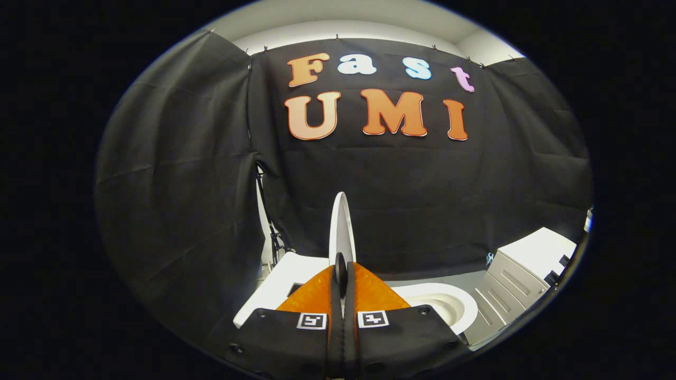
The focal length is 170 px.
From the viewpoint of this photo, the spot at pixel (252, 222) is 104.8 centimetres away.
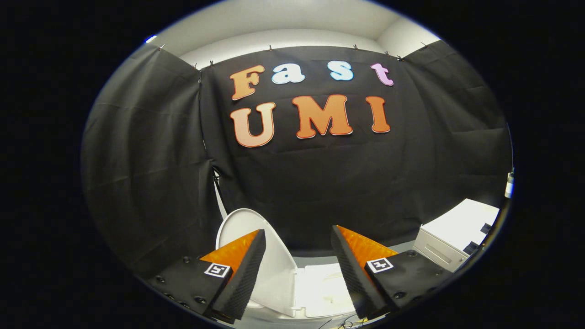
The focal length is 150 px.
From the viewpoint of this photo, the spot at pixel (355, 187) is 110.6 centimetres away.
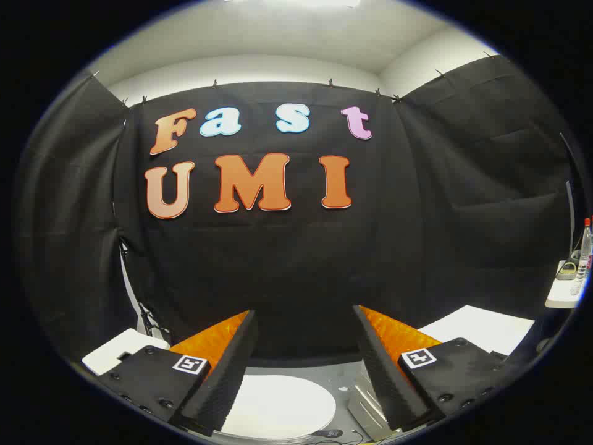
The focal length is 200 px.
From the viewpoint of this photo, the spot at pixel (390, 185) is 111.6 centimetres away.
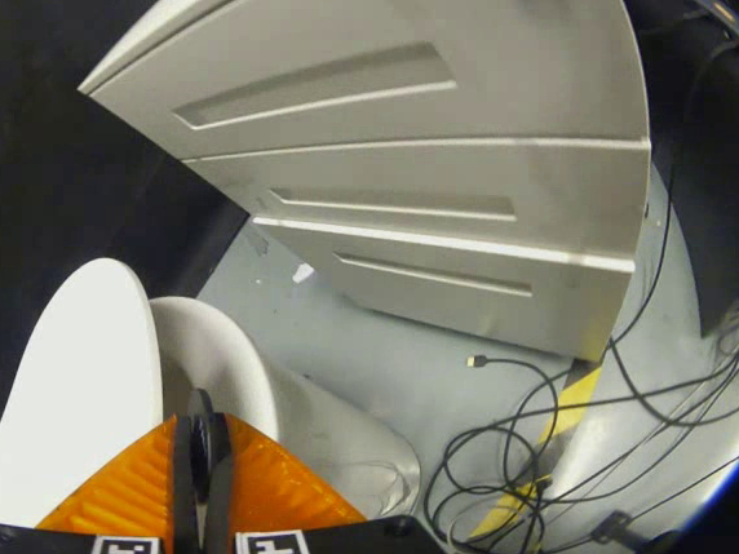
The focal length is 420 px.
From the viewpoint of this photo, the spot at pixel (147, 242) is 118.6 centimetres away.
